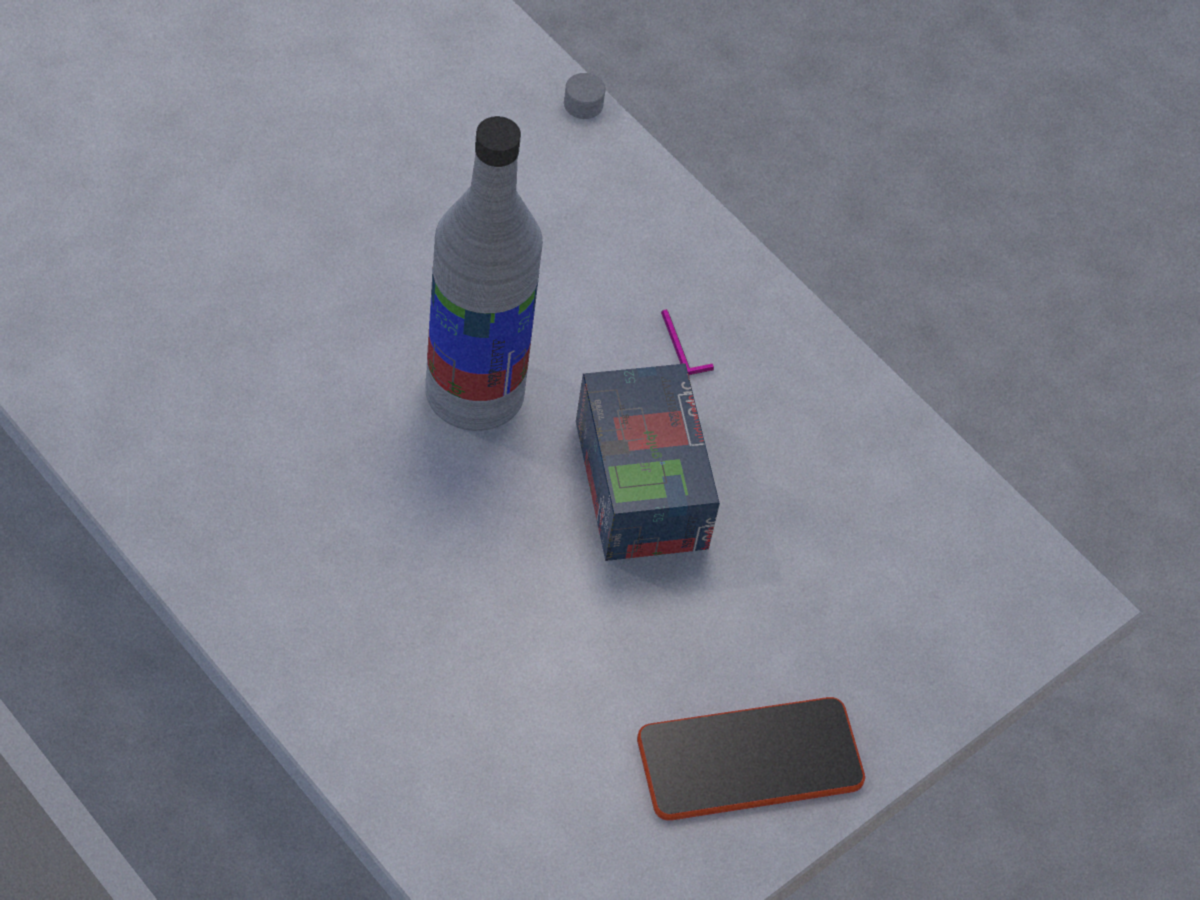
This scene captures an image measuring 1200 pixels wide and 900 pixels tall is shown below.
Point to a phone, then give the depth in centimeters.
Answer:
(750,758), 185.5 centimeters

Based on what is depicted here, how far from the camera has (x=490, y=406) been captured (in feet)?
6.464

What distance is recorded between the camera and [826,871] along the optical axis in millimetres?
2671

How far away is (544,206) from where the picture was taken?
83.44 inches

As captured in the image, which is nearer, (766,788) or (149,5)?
(766,788)

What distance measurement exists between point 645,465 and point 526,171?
0.338 m

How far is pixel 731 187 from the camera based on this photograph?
3.150 meters

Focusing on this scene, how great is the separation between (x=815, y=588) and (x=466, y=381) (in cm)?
29.8

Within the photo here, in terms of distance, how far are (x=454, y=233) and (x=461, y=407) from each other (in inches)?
7.17

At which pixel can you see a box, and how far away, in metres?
(646, 462), 1.915 metres

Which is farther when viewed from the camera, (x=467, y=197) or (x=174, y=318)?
(x=174, y=318)

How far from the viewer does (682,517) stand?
1909mm

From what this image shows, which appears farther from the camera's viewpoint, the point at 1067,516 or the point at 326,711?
the point at 1067,516

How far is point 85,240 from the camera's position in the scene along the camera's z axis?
205.9 cm

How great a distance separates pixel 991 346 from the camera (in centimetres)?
305.5

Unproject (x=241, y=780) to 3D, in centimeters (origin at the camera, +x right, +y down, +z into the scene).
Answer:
(-36.1, 33.3, 266.8)

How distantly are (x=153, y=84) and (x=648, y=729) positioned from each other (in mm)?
697

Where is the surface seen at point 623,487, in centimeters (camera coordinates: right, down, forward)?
(1.7, 2.7, 190.1)

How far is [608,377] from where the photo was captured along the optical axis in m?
1.953
